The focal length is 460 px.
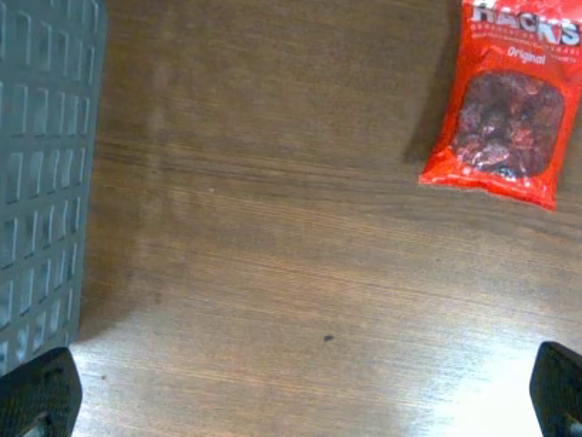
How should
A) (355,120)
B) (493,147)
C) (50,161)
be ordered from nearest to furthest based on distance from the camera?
(50,161), (493,147), (355,120)

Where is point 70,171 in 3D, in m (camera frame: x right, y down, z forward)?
(-0.164, -0.035, 0.349)

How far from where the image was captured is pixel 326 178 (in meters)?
0.387

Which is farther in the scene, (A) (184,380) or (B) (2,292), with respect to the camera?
(A) (184,380)

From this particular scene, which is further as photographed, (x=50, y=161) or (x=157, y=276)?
(x=157, y=276)

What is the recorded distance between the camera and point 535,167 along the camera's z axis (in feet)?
1.141

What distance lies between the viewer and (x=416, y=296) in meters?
0.398

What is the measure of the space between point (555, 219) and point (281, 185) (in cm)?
23.5

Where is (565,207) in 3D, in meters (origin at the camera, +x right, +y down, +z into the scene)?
(0.233, -0.010, 0.380)

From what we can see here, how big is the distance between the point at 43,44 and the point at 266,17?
0.549ft

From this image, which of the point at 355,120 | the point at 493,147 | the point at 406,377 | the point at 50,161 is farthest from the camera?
the point at 406,377

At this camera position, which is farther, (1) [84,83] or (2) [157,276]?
(2) [157,276]

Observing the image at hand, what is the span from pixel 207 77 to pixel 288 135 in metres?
0.082

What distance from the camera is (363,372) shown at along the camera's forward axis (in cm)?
41.1

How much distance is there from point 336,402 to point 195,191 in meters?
0.225

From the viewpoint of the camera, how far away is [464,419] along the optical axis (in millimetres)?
413

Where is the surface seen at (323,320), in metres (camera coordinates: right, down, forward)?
(0.029, 0.089, 0.406)

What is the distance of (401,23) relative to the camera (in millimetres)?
365

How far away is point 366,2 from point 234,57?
116 mm

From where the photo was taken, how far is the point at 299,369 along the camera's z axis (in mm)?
414

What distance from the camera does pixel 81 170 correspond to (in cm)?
37.1

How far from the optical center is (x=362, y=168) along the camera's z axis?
0.384 metres

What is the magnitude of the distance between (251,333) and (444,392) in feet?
0.592
